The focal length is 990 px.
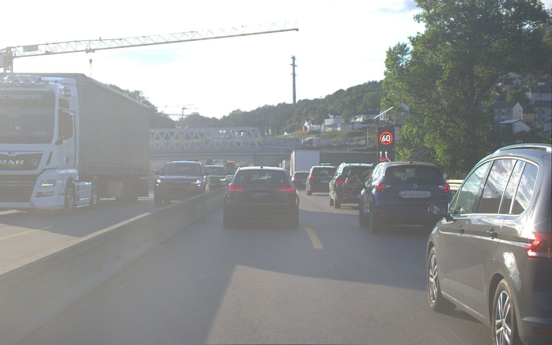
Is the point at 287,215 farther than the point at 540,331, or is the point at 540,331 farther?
the point at 287,215

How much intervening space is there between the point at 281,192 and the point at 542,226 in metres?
14.5

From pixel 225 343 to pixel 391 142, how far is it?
68.1 metres

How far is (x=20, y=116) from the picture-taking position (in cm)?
2799

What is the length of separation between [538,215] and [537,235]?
0.16 meters

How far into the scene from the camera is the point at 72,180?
26.8 m

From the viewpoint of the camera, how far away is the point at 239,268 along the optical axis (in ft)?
44.9

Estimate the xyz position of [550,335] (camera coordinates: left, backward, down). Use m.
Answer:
(-1.71, -6.08, 1.02)

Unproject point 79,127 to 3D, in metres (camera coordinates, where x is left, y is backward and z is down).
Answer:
(5.28, -26.74, -1.12)

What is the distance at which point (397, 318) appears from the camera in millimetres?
9509

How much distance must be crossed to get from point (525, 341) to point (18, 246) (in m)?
12.0

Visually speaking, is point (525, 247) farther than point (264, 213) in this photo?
No

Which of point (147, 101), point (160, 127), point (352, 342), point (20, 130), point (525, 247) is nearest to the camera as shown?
point (525, 247)

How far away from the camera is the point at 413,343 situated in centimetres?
819

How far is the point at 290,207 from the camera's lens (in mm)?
21092

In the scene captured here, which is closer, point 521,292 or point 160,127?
point 521,292

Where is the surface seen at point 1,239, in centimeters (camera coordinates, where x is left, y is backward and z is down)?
(507, -1833, 131)

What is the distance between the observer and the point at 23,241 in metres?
18.0

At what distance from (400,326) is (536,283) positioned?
318 centimetres

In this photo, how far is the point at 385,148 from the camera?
2973 inches

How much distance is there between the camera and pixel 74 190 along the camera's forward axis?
26971 millimetres

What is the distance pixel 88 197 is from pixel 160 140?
14764 mm

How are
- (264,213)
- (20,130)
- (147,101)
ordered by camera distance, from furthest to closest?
(147,101) → (20,130) → (264,213)
